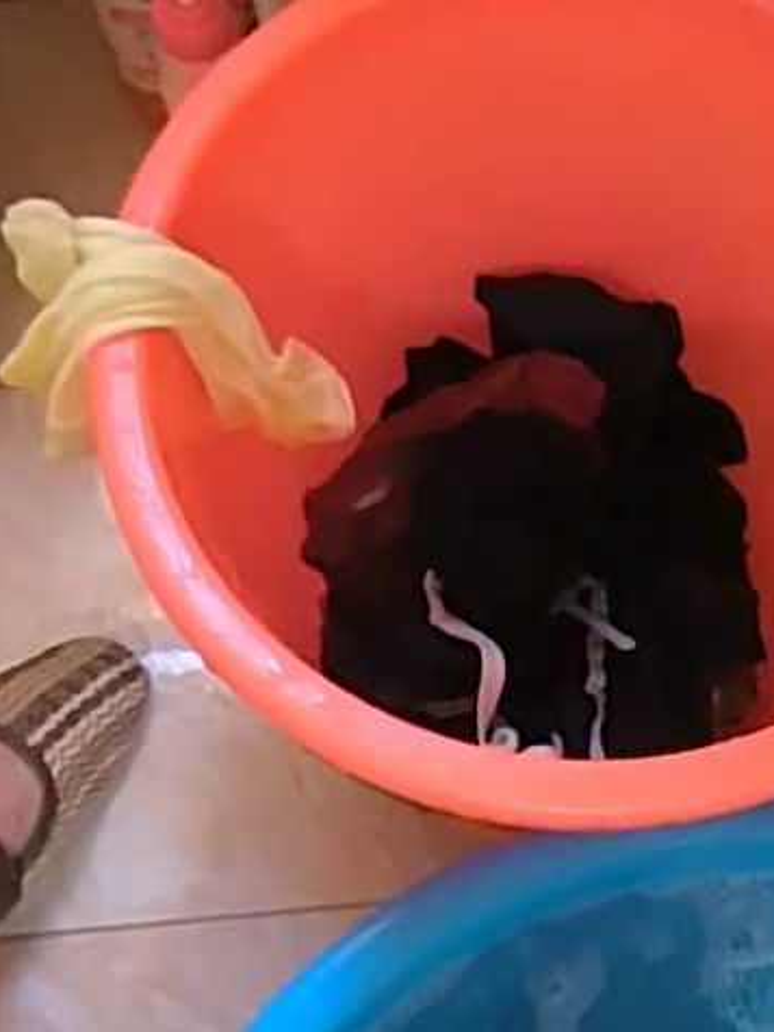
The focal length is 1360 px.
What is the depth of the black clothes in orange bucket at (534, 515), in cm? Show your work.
Opposite edges: (531, 272), (531, 749)
Real size ~ 22.8 cm
Apparent size = 749 - 272 = 477 px
Distance from the camera = focal length * real size / apparent size = 1360 * 22.8 / 477 = 65.0 cm
